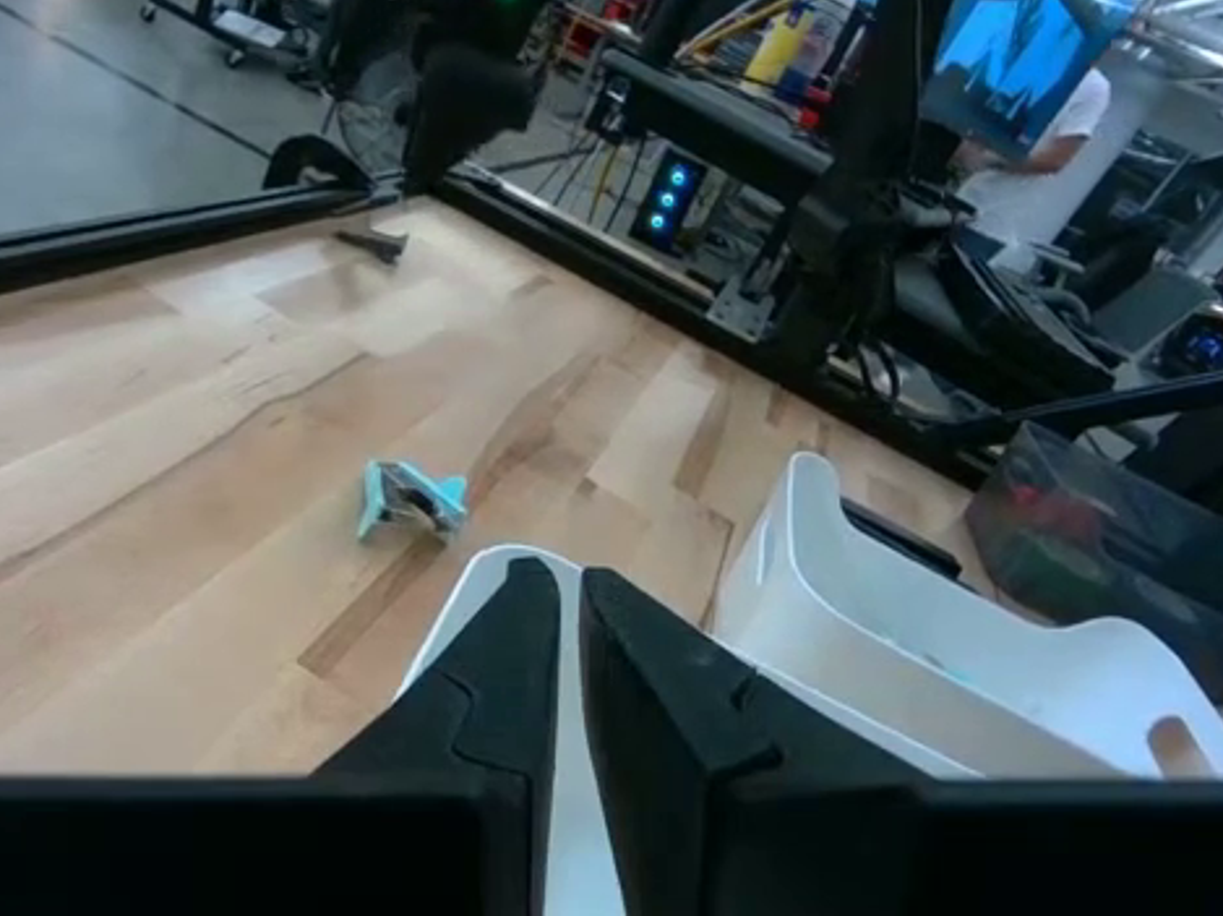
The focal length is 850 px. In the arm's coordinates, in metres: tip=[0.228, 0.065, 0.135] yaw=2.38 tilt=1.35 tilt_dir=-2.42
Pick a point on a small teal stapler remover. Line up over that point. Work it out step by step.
Small teal stapler remover: at (400, 494)
Spot straight below the gripper: below the picture
Offset right in the picture ~ 0.003 m
Offset up in the picture ~ 0.218 m
Picture right, in the arm's axes = (cos(yaw), sin(yaw)) = (cos(2.38), sin(2.38)) = (-0.724, 0.690)
Picture up, in the arm's axes = (-sin(yaw), cos(yaw)) = (-0.690, -0.724)
Move = offset right * picture right + offset up * picture up = 0.003 * (-0.724, 0.690) + 0.218 * (-0.690, -0.724) = (-0.153, -0.156) m
Goal = tip + move = (0.228, 0.065) + (-0.153, -0.156) = (0.075, -0.091) m
Distance to move = sqrt((-0.153)**2 + (-0.156)**2) = 0.219 m
Lined up before the move (within 0.02 m)? 0.219 >= 0.02, so no
